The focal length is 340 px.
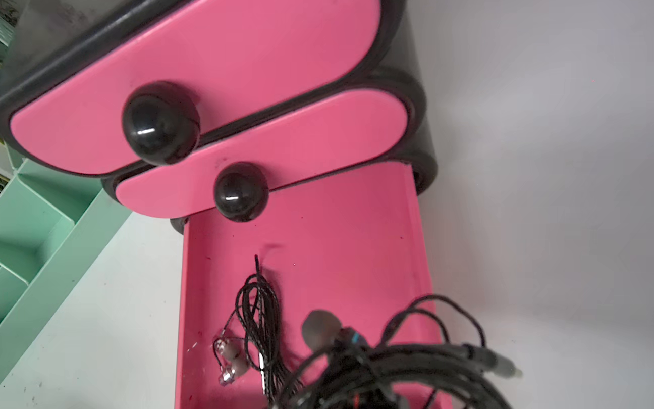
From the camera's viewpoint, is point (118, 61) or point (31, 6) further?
point (31, 6)

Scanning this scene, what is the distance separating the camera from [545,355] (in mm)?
192

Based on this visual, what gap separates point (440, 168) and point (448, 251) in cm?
5.6

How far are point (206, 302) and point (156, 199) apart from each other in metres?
0.088

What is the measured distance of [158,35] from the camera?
115 millimetres

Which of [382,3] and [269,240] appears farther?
[269,240]

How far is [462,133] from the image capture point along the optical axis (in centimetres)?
25.6

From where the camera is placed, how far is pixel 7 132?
0.473 feet

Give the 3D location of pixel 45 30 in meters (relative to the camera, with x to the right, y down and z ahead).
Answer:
(-0.119, -0.069, 0.133)

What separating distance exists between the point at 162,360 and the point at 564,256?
297 mm

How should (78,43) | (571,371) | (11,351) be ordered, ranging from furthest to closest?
(11,351)
(571,371)
(78,43)

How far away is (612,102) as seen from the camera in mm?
232

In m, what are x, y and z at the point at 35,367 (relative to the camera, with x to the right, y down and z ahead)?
(-0.326, 0.170, 0.323)

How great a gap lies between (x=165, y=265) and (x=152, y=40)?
0.243 meters

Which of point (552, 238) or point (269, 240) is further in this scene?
point (269, 240)

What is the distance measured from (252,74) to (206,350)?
0.191m

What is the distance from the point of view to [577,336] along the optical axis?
0.629 feet

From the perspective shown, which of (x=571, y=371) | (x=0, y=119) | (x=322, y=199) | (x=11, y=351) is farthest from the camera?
(x=11, y=351)

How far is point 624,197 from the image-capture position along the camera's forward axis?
0.210m

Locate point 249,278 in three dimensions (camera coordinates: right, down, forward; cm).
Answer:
(-5.8, 5.1, 24.1)

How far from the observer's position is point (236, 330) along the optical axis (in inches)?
9.55

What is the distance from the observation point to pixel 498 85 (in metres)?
0.261
